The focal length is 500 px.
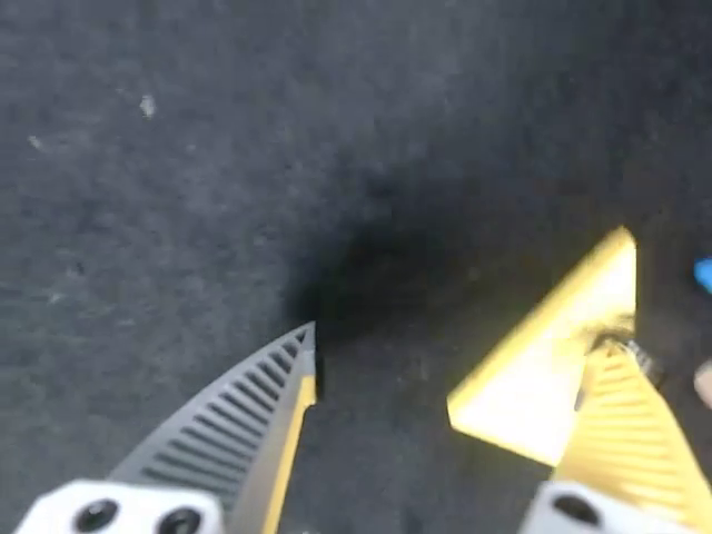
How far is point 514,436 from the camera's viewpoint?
0.153 meters

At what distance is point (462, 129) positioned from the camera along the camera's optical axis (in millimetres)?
98

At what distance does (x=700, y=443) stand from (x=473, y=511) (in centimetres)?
7.7

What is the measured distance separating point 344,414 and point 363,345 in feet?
0.094

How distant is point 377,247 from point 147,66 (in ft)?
0.190

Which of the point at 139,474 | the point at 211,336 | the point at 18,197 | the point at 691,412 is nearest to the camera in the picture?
the point at 139,474

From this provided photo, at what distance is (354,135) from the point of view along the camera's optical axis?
9.8 cm

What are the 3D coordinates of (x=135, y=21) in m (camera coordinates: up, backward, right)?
(0.040, -0.086, -0.035)

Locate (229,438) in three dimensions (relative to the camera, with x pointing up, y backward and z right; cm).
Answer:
(-3.1, -8.8, -2.0)

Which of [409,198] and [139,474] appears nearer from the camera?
[139,474]

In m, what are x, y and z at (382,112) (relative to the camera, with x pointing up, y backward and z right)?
(0.028, -0.096, 0.007)

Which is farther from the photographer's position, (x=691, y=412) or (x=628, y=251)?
(x=691, y=412)

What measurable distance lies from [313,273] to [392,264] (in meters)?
0.018

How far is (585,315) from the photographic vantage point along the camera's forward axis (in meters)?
0.126

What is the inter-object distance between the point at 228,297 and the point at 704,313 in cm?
12.0

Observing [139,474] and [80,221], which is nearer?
[139,474]

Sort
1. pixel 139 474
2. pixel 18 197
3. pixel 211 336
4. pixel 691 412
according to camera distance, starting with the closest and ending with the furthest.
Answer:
pixel 139 474, pixel 18 197, pixel 211 336, pixel 691 412

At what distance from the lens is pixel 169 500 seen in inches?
2.81

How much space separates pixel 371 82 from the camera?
93 mm

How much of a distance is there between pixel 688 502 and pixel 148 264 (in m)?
0.109

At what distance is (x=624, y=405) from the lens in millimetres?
97

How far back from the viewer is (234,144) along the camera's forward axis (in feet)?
0.324

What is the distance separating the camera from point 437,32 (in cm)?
8.8
